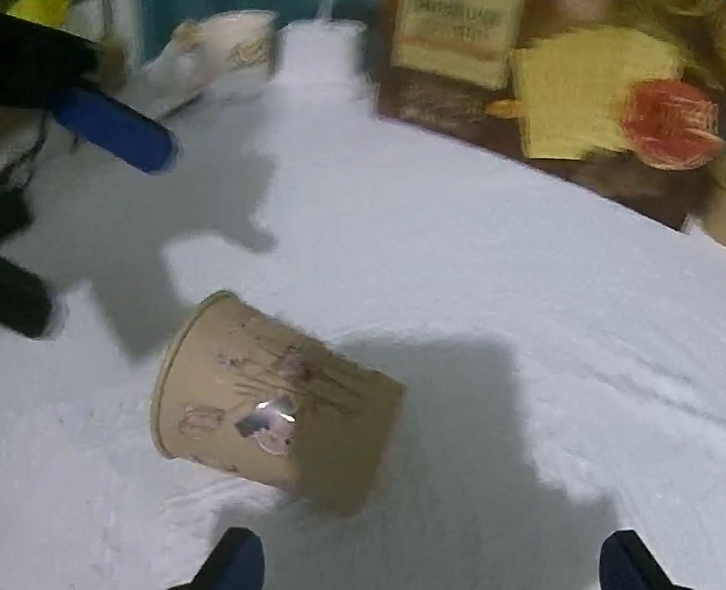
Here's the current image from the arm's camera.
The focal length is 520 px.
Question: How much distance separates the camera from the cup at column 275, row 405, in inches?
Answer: Roughly 6.7 in

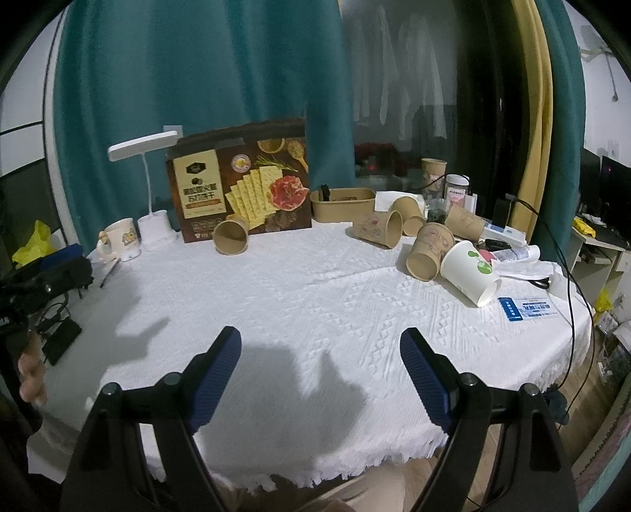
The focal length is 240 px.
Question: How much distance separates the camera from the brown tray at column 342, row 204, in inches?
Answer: Roughly 22.4 in

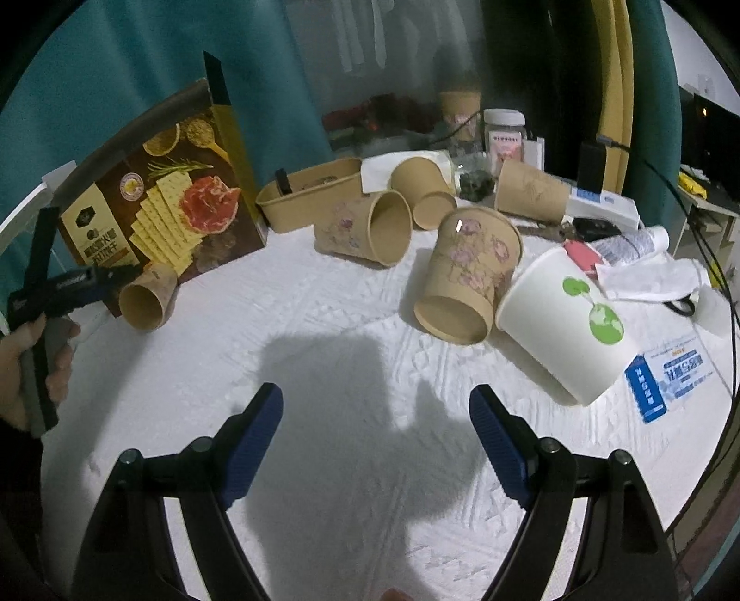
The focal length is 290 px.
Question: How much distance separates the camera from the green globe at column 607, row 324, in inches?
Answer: Roughly 4.5 in

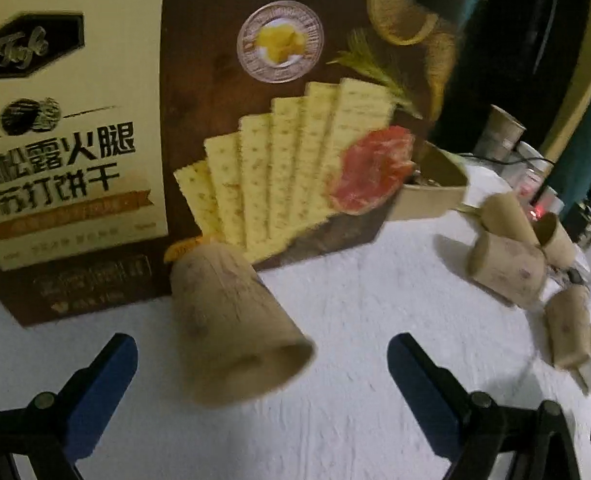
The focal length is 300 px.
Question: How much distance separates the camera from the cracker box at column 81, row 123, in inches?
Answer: Roughly 3.6 in

